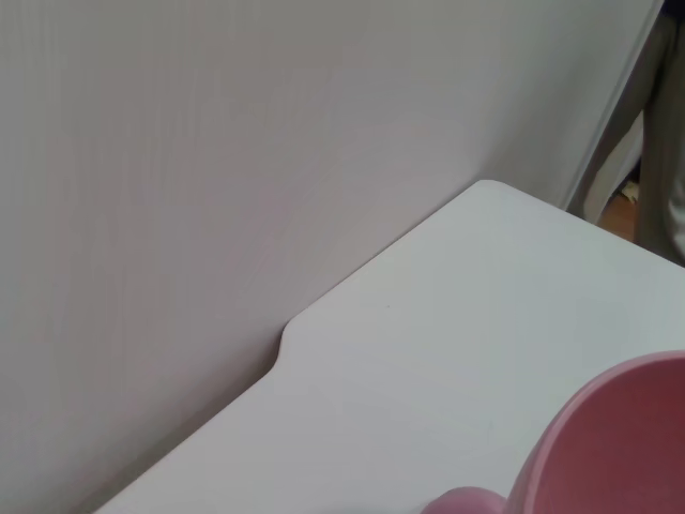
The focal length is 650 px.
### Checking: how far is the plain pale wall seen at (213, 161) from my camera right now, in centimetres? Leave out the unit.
34.5

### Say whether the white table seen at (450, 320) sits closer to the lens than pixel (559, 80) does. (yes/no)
Yes.

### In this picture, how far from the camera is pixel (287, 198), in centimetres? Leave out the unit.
42.7

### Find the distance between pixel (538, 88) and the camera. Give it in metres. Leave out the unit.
0.792

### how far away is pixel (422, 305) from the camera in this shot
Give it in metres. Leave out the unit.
0.564

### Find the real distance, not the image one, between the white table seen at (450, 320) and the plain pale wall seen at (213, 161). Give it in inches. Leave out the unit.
11.2

